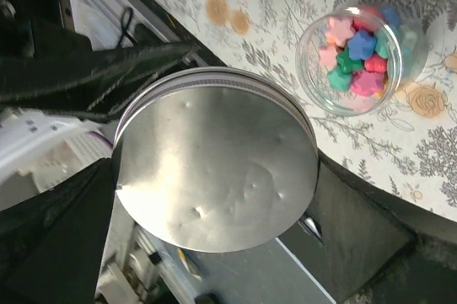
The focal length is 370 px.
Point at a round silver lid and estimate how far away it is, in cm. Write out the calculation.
Pixel: (217, 149)
Opposite edges: (119, 168), (316, 151)
Span in the image = √((316 - 119)² + (168 - 151)²) = 198 px
Physical span ≈ 7.4 cm
Distance = focal length × physical span / span in the image = 370 × 7.4 / 198 = 13.8 cm
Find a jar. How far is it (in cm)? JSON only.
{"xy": [398, 34], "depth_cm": 26.9}
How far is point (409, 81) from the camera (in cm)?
30.6
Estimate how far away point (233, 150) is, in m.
0.133
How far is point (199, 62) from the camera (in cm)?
50.6
